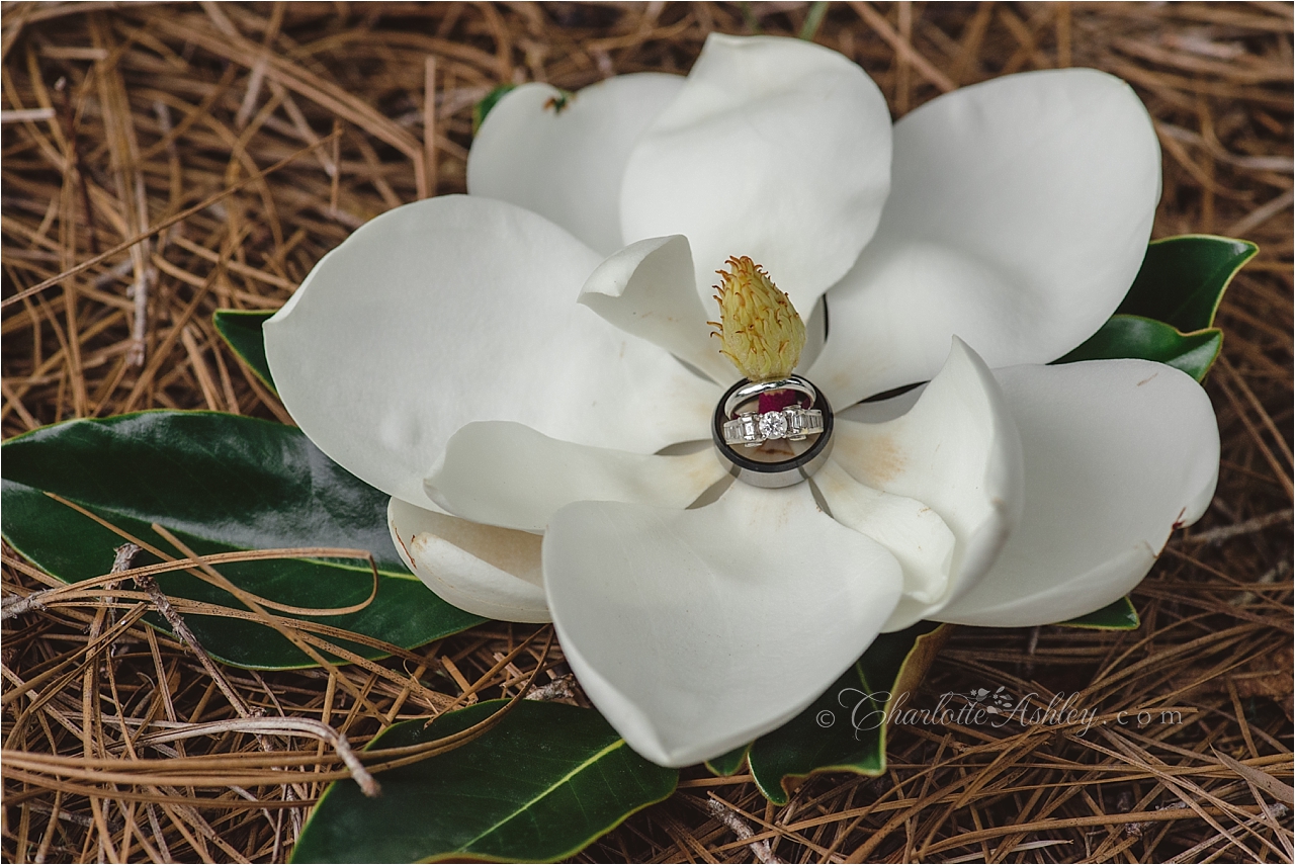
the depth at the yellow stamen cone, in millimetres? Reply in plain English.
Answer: From where the picture was taken, the yellow stamen cone is about 277 millimetres away.
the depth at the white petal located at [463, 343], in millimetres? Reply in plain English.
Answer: From where the picture was taken, the white petal located at [463, 343] is about 293 millimetres away.
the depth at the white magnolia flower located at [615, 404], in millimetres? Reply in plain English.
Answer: From where the picture was taken, the white magnolia flower located at [615, 404] is about 300 millimetres away.
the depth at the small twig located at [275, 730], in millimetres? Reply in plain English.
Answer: From where the picture was taken, the small twig located at [275, 730] is about 273 millimetres away.
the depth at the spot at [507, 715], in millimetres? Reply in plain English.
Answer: From where the picture was taken, the spot at [507, 715] is about 275 millimetres away.
